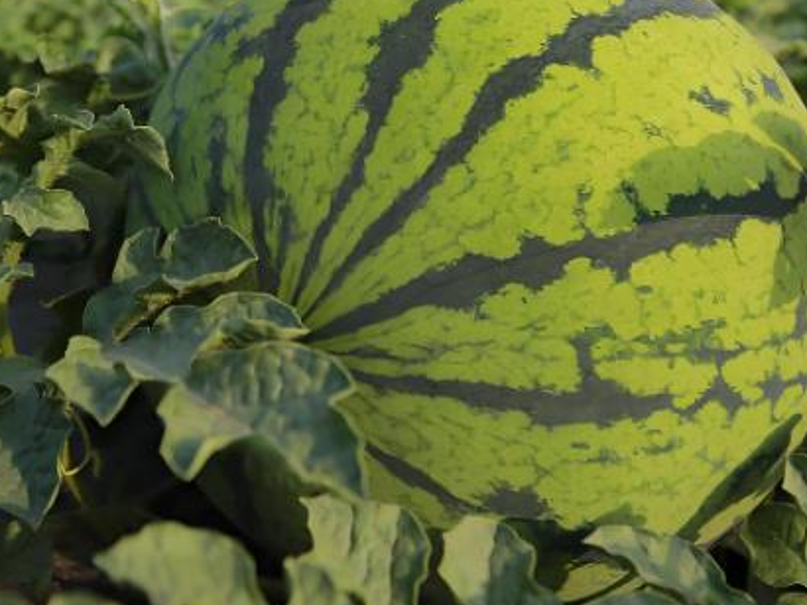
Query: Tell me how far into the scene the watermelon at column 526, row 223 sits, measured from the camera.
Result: The distance from the camera to the watermelon at column 526, row 223 is 0.463 metres.
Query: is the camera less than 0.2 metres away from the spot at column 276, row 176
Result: nope
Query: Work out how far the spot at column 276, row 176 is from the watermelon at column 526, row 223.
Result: The real-world distance between the spot at column 276, row 176 and the watermelon at column 526, row 223 is approximately 0.091 metres.
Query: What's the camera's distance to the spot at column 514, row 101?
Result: The image puts the spot at column 514, row 101 at a depth of 0.478 metres.
